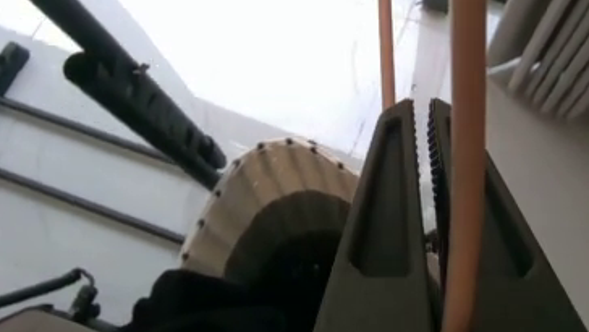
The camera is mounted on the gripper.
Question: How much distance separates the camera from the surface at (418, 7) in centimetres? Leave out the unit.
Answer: 113

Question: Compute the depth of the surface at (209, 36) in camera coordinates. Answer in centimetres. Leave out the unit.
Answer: 116

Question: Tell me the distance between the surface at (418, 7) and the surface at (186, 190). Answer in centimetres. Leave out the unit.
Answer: 64

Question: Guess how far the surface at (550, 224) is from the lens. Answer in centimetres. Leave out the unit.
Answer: 110

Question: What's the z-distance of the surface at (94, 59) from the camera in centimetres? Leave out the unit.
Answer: 40

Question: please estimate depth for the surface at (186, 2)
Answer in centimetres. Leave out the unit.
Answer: 119

